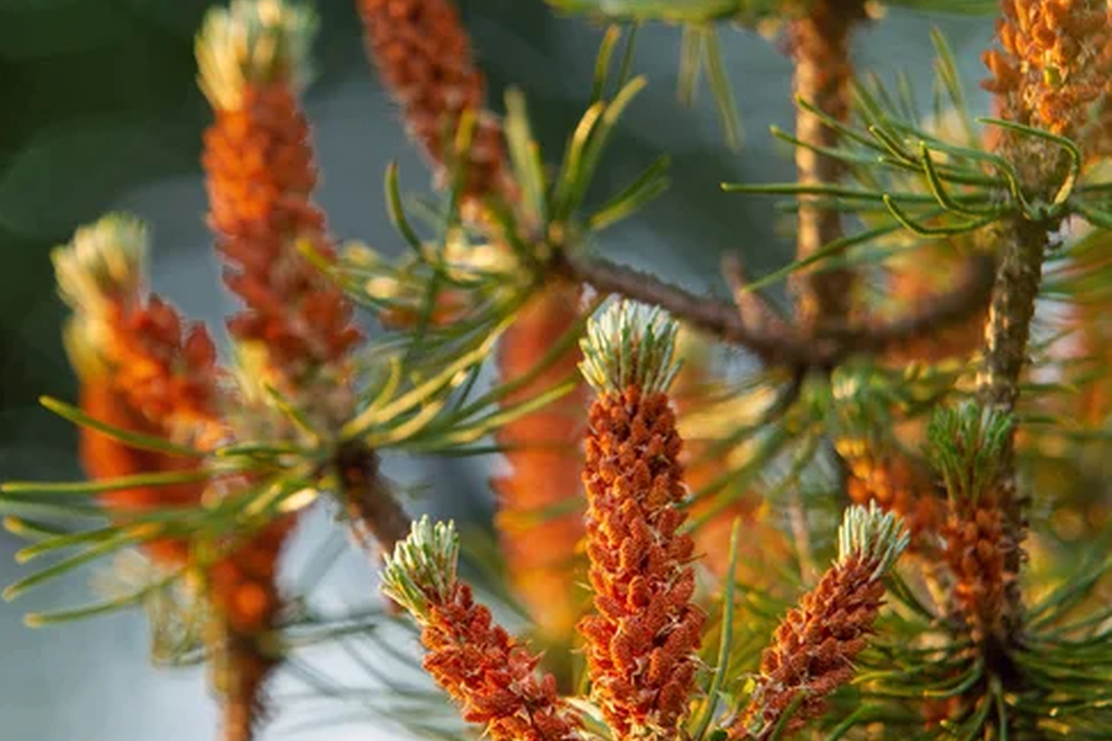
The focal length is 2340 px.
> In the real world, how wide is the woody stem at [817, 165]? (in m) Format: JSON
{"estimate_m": 0.005}
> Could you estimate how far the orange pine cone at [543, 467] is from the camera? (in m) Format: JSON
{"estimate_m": 0.292}
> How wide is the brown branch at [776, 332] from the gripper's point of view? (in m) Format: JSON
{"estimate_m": 0.004}
